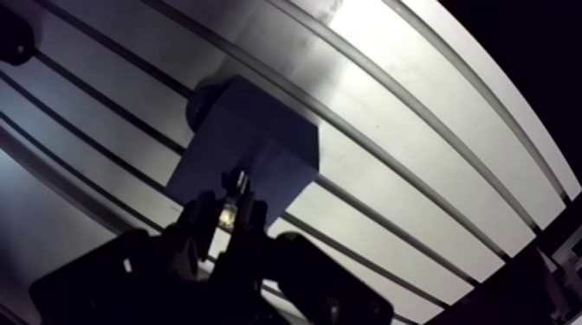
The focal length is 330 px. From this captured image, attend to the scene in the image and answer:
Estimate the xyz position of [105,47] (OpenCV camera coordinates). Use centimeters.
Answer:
(-15.4, -10.4, 23.5)

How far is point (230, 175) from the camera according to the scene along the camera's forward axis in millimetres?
202

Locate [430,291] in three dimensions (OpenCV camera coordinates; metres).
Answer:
(0.168, 0.142, 0.348)

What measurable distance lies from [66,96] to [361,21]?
26.9cm

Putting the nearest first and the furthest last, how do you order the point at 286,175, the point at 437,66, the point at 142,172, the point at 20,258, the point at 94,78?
the point at 286,175 → the point at 437,66 → the point at 94,78 → the point at 142,172 → the point at 20,258

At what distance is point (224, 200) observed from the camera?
0.183m

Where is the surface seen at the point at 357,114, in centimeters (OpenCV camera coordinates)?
(5.4, -4.4, 25.1)

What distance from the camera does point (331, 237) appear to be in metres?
0.313

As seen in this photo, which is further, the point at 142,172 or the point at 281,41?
the point at 142,172

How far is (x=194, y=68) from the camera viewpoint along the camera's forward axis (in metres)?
0.242

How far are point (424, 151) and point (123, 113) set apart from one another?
265 millimetres

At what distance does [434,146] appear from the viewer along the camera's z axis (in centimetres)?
25.9

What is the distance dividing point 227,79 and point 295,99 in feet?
0.180

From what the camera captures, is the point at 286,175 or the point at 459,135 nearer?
the point at 286,175

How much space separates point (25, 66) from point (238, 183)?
0.265 m

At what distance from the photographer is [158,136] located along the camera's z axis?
0.279 m

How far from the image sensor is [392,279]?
0.344 metres

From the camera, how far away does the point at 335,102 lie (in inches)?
9.76

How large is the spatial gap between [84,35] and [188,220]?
213 mm

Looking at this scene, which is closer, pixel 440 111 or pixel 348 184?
pixel 440 111

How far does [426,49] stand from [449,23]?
0.029 metres

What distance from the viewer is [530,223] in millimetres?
301

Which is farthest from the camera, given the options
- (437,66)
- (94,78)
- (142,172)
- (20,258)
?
(20,258)
